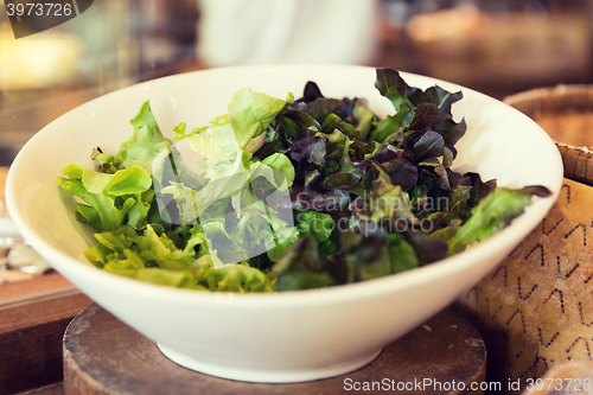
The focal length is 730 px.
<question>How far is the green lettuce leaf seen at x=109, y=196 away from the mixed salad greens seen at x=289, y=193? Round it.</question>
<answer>~11 cm</answer>
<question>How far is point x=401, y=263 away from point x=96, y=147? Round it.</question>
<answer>~24 cm</answer>
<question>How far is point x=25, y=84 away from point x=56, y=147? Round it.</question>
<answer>~13 cm</answer>
